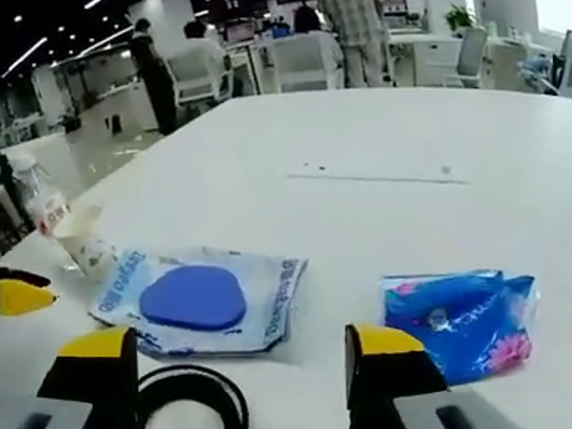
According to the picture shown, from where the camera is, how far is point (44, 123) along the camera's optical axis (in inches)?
163.17

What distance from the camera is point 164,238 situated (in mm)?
389

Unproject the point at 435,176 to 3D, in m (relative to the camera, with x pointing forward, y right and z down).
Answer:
(0.411, 0.217, -0.051)

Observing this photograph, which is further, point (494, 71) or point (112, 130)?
point (112, 130)

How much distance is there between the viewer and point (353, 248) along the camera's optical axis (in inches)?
12.61

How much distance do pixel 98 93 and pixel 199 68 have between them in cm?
338.9

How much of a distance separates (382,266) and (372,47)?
236.1 cm

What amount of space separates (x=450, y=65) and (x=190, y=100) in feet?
7.895

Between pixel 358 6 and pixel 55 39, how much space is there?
17.158 ft

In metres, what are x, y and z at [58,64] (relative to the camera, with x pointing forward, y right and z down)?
(4.004, -3.984, -2.701)

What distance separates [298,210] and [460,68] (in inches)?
90.11

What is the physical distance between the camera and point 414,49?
229.8 cm

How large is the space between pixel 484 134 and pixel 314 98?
52.5 centimetres

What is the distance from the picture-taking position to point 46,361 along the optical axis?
0.726 ft

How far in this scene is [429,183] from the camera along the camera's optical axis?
1.305 feet

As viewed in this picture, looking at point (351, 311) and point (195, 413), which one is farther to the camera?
point (351, 311)

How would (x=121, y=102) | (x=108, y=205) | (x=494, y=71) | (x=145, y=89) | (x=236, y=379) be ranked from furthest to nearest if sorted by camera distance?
(x=121, y=102) > (x=145, y=89) > (x=494, y=71) > (x=108, y=205) > (x=236, y=379)

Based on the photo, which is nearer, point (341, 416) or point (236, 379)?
point (341, 416)

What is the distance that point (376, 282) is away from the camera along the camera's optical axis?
10.84 inches

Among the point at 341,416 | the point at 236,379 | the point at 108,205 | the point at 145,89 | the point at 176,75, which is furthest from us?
the point at 145,89

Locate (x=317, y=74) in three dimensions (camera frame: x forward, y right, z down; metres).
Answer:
(2.250, 0.272, -1.075)

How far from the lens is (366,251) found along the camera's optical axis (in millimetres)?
313

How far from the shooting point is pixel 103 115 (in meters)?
4.377
